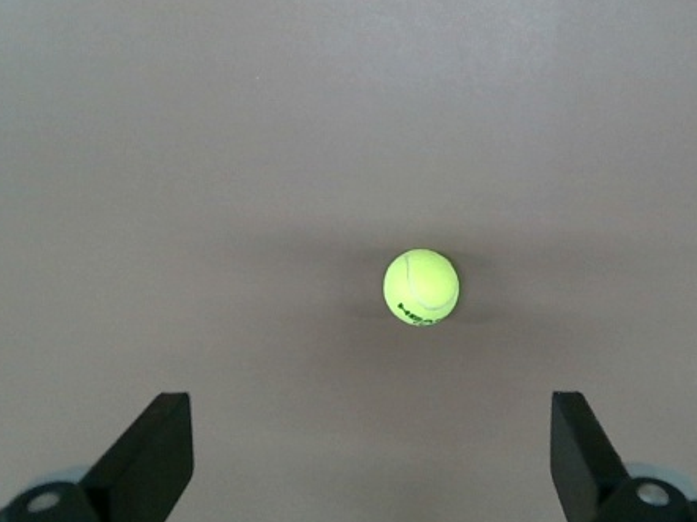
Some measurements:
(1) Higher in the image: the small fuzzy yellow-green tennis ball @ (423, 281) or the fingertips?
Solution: the small fuzzy yellow-green tennis ball @ (423, 281)
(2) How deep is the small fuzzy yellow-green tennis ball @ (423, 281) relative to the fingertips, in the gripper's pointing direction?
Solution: ~0.339 m
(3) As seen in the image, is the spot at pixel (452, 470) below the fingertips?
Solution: yes
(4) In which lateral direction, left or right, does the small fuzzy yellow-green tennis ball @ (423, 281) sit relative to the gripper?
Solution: right
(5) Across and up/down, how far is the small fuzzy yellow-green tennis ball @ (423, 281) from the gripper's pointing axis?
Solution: right: 0.019 m, down: 0.057 m
